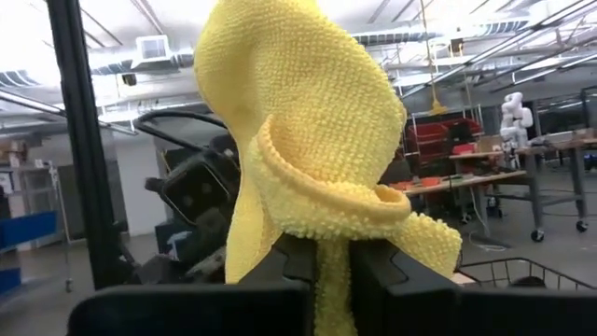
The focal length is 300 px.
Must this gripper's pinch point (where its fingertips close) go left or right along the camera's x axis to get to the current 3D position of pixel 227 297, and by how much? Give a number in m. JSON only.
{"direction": "left", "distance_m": 0.019}

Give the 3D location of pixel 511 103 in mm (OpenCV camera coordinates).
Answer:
(2115, -661, 2988)

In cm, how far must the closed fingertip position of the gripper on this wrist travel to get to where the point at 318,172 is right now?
2.5

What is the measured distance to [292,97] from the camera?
10.4cm

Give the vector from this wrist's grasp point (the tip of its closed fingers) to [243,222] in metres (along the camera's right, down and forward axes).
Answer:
(-0.032, 0.002, 0.007)

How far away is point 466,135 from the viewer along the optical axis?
4.00 meters

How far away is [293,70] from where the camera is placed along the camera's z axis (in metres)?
0.10

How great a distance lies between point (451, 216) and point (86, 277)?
188.34 inches

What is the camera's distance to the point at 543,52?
175.29 inches

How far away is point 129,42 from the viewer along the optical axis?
12.714 ft

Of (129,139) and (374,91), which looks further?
(129,139)

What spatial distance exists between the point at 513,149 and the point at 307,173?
3632 mm

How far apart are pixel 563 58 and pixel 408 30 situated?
246.7cm

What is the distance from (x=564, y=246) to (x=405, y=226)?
3.55 meters

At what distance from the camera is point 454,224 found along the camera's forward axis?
12.398 feet

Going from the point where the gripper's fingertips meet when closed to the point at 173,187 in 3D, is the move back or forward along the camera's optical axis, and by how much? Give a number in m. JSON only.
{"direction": "forward", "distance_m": 0.136}

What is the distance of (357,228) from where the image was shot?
79 millimetres

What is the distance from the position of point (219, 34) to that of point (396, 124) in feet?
0.24

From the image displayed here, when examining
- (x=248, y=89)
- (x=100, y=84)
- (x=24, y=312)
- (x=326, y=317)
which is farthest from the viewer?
(x=100, y=84)

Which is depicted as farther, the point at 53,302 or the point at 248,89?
the point at 53,302

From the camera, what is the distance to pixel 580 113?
13.959 feet

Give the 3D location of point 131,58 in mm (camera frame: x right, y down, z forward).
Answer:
(-2131, -1406, 3794)

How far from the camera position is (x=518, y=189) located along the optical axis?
3.44 meters

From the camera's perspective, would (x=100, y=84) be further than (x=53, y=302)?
Yes

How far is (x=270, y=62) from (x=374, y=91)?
0.04 m

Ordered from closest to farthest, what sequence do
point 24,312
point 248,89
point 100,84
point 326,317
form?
point 326,317 → point 248,89 → point 24,312 → point 100,84

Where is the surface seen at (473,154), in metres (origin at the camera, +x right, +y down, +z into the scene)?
(2.031, -0.174, 3.515)
